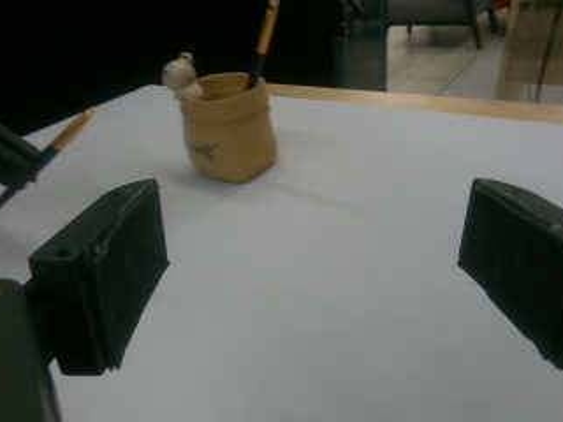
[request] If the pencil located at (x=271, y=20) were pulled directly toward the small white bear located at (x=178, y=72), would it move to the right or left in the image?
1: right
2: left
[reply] 2: left
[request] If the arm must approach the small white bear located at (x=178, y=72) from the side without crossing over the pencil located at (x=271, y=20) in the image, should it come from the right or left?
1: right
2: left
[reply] 2: left
